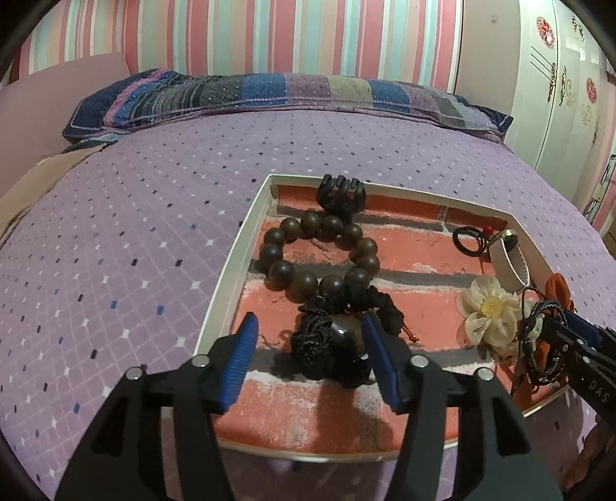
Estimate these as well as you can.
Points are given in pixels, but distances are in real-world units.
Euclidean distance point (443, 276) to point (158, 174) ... 17.4 inches
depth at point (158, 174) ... 13.3 inches
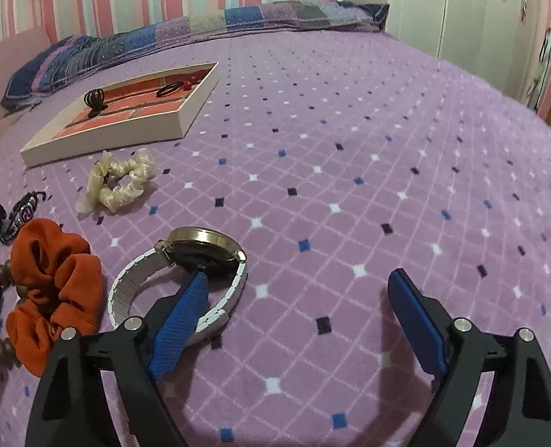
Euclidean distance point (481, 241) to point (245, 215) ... 6.7 inches
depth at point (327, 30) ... 36.7 inches
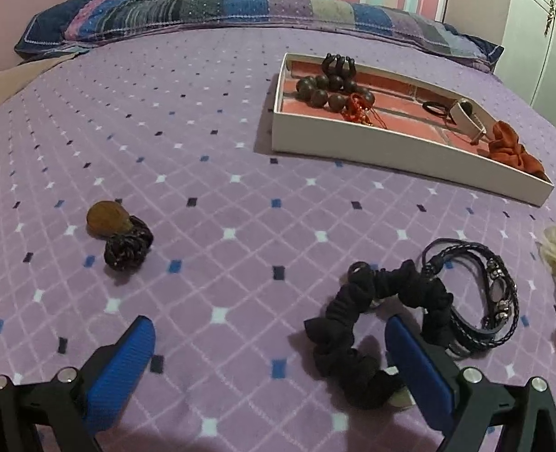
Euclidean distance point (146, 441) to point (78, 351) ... 2.1 inches
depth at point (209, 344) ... 4.4 inches
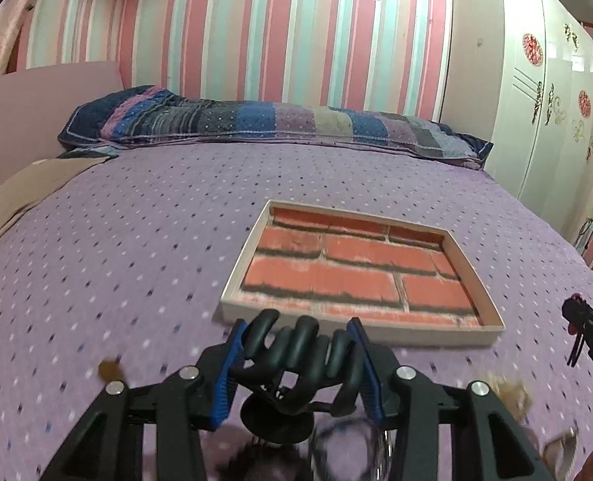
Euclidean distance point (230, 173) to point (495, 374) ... 26.9 inches
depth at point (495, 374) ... 8.0 inches
